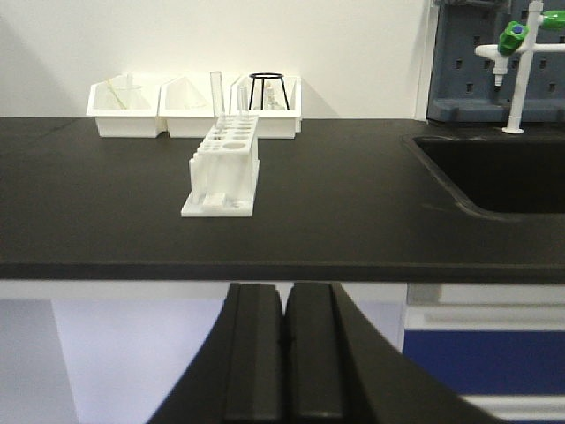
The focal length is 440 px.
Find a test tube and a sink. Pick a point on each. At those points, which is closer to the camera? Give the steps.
Test tube: pixel (215, 92), depth ≈ 66.2 cm
Sink: pixel (494, 177), depth ≈ 99.3 cm
Comparison: 66.2 < 99.3
Answer: test tube
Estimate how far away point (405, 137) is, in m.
0.99
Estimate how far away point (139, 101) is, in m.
1.03
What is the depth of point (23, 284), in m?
0.51
